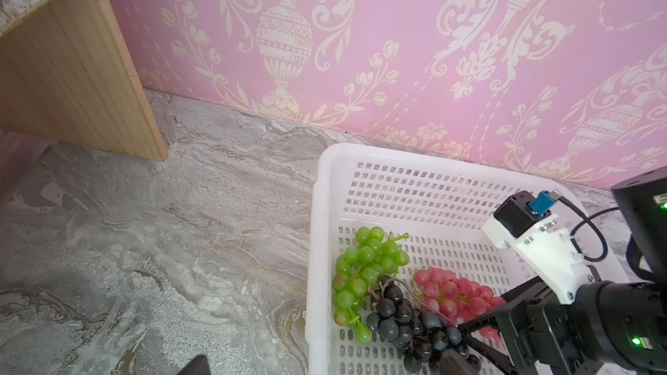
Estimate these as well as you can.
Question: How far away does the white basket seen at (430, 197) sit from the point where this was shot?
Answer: Roughly 36.0 cm.

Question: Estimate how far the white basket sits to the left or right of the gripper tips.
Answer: Right: 14.1 cm.

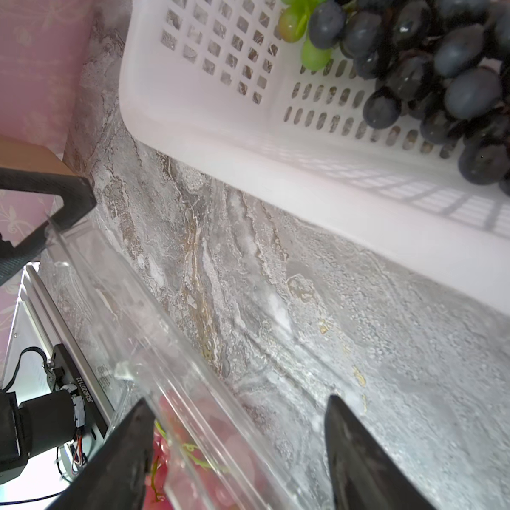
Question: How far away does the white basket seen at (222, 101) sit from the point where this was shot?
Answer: Roughly 19.5 cm.

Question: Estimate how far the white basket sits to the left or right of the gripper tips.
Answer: Left: 1.1 cm.

